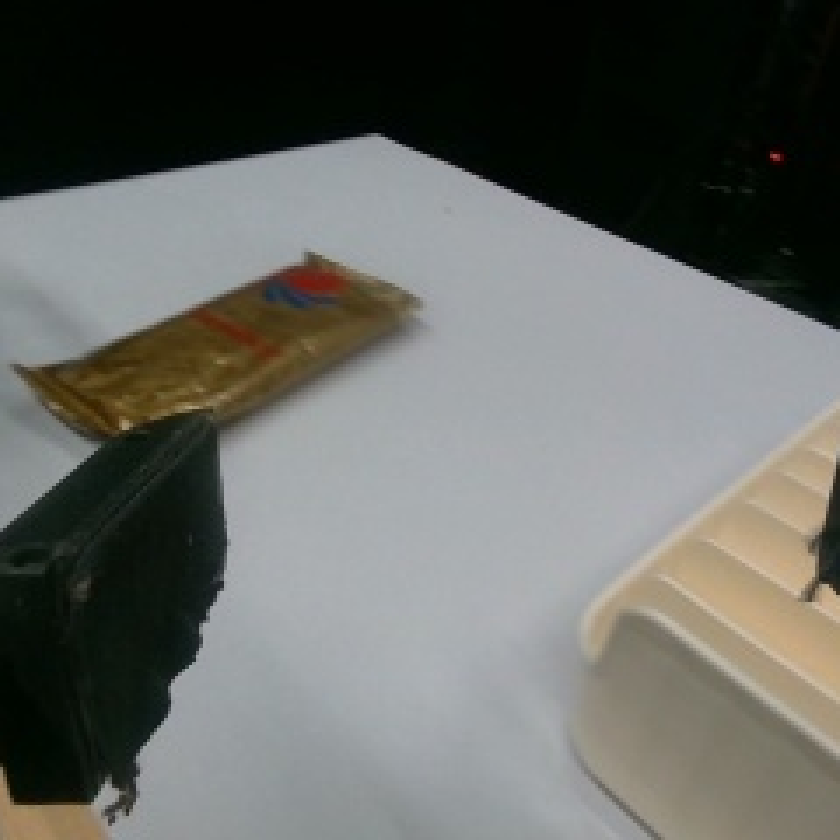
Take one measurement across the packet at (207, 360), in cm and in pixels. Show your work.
Actual span ~ 19.7 cm
Edges: (60, 417), (400, 287)
Apparent span = sqrt((400 - 60)**2 + (417 - 287)**2) = 364 px
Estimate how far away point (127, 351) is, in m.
0.368
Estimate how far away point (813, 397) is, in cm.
43.4
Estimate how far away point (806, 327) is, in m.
0.503
